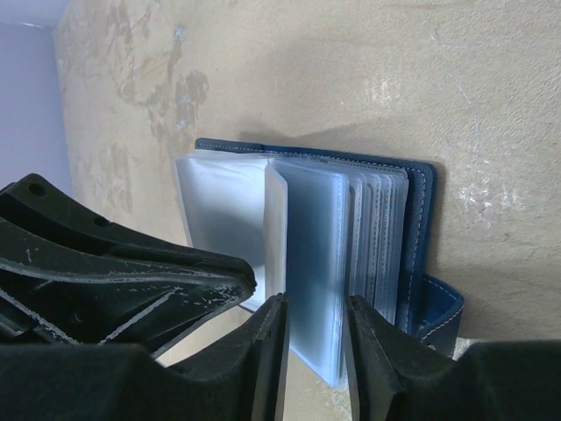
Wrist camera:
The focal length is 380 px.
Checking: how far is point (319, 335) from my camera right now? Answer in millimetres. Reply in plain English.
The distance between the lens and point (319, 335) is 160 millimetres.
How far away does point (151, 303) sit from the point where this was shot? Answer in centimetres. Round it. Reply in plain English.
The camera is separated from point (151, 303) by 19 centimetres.
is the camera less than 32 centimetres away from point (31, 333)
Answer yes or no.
yes
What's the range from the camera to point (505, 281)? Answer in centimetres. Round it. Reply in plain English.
From the lens, point (505, 281) is about 12 centimetres away.
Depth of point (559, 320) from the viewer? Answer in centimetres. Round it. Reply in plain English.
From where the picture was taken, point (559, 320) is about 11 centimetres away.
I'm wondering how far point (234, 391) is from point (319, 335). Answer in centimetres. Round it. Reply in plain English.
The vector from point (319, 335) to point (234, 391) has a length of 11 centimetres.
